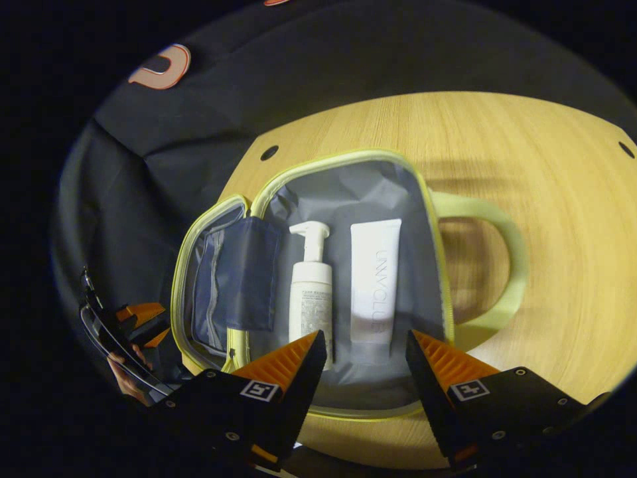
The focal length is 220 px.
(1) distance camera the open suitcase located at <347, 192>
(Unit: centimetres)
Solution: That's 26.5 cm.
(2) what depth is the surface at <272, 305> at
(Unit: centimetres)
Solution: Around 23.6 cm.
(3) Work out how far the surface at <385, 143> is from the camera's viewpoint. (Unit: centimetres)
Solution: It's 28.9 cm away.
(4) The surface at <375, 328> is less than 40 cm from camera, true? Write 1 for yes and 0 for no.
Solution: 1
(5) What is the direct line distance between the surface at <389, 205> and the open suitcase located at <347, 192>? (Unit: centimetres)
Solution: They're about 5.8 cm apart.
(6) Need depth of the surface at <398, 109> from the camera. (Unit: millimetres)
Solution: It's roughly 307 mm from the lens.
